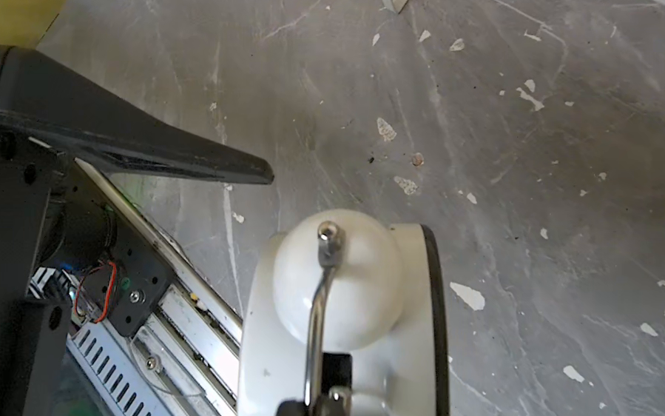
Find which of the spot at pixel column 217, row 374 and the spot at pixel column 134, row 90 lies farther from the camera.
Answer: The spot at pixel column 134, row 90 lies farther out.
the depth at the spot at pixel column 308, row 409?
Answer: Its depth is about 10 centimetres.
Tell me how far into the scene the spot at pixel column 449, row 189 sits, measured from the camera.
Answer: It's about 40 centimetres away.
